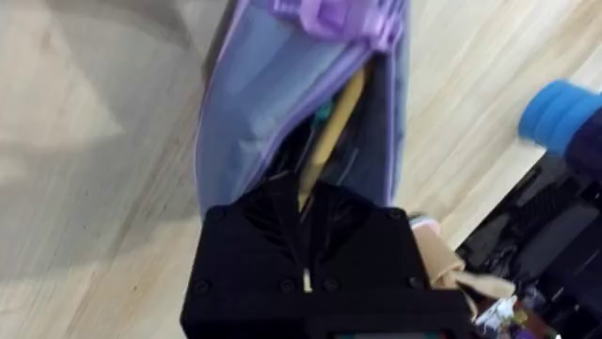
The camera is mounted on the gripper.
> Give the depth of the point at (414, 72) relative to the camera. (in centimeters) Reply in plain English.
Roughly 28.7 cm.
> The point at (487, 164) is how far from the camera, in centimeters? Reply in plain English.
About 41.9 cm from the camera.
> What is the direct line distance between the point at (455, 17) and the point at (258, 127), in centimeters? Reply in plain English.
19.7 cm
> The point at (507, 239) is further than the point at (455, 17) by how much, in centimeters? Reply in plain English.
I'd say 205.0 cm.
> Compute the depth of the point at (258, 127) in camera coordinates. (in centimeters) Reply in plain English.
Roughly 18.0 cm from the viewpoint.
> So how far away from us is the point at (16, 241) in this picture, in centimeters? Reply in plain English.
That's 22.4 cm.
